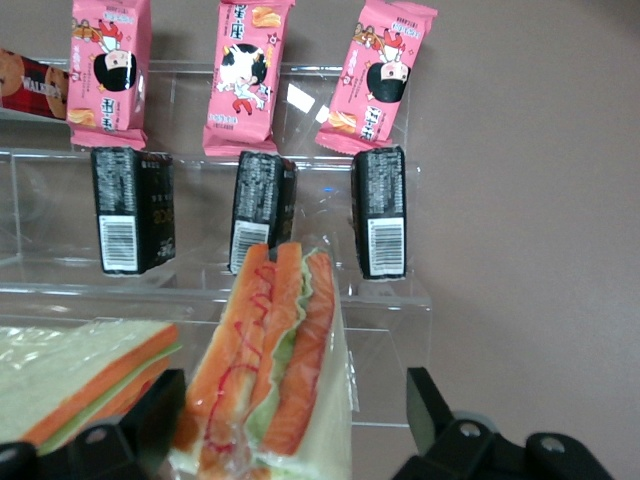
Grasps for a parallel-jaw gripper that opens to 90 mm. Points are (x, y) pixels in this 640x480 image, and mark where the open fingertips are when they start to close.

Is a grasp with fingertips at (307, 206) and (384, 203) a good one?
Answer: No

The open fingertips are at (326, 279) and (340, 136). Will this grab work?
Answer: No

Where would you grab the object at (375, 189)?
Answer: [[337, 215], [415, 211]]

